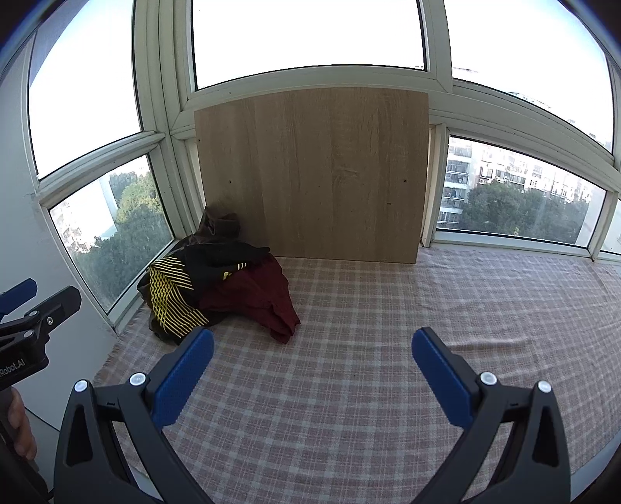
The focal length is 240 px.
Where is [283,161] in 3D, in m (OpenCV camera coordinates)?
(-0.063, -0.212, 0.497)

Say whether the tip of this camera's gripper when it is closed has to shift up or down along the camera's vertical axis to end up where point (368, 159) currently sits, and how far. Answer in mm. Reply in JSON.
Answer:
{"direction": "up", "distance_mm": 242}

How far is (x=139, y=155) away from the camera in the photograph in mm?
472

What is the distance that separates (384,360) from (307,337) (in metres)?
0.14

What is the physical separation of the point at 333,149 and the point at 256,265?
0.952ft

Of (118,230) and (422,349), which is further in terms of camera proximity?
(118,230)

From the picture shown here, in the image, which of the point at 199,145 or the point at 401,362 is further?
the point at 199,145

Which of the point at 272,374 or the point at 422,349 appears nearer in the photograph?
the point at 422,349

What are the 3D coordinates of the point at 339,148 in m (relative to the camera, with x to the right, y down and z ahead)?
(0.059, -0.228, 0.459)

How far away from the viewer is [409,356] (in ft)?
1.19

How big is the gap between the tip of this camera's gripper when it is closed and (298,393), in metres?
0.27

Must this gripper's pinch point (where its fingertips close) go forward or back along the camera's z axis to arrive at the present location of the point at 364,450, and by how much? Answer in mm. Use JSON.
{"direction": "forward", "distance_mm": 114}

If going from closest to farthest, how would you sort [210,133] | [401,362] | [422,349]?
[422,349], [401,362], [210,133]

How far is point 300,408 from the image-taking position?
307 millimetres

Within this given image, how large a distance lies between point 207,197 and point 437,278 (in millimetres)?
616

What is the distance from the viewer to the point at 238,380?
1.140 ft

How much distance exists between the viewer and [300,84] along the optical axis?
423 mm

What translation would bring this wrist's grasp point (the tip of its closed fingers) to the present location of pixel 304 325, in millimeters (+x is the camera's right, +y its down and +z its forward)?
(-15, 92, 309)

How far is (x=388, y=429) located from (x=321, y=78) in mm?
658

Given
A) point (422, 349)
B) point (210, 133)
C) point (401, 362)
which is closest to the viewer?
point (422, 349)

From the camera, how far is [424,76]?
35.8 cm

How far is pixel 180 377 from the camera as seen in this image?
73 mm

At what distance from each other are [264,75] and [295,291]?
1.658 ft

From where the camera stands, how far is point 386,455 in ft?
0.76

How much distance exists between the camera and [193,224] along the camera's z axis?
70.2 centimetres

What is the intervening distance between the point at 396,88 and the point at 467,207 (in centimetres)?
38.8

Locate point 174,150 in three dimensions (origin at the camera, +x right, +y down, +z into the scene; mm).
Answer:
(-396, -310, 556)
